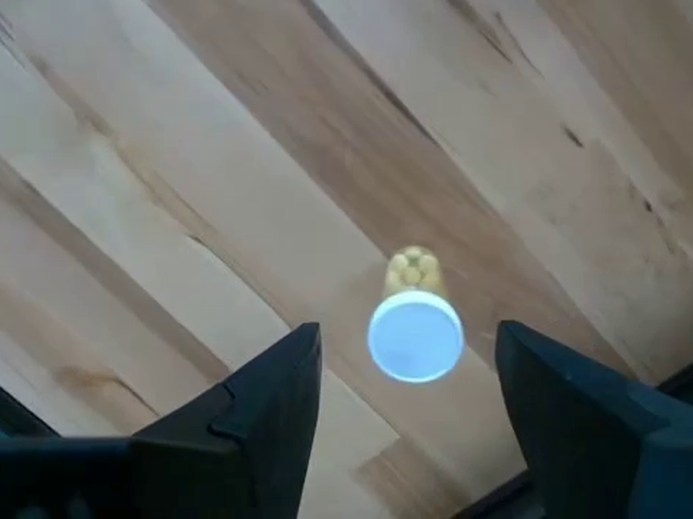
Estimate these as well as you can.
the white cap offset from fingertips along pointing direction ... 2 centimeters
